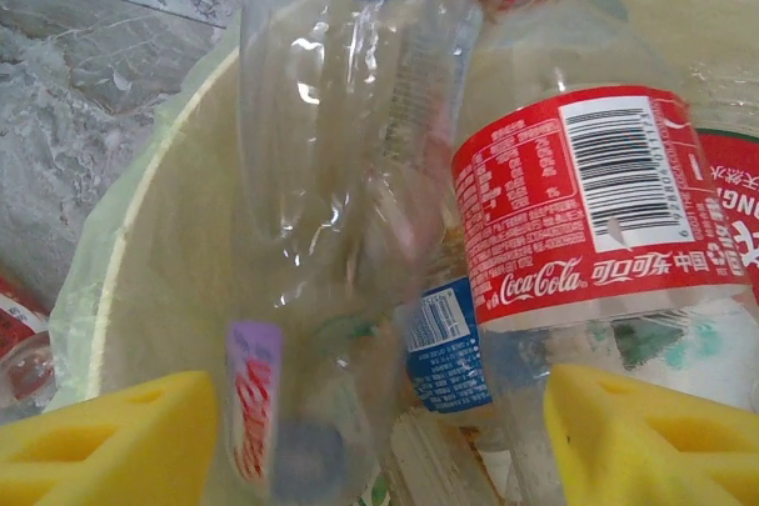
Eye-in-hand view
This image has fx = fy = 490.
**Question:** how much further forward from the jaw tips to the bin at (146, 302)
In meters, please. A rough figure will do.
**Answer:** Roughly 0.03m ahead of the tips.

**Question:** What side-to-side motion aligns the claw with the bin? In meters, please. A rough figure will do.
**Answer:** I'd say 0.06m to the left.

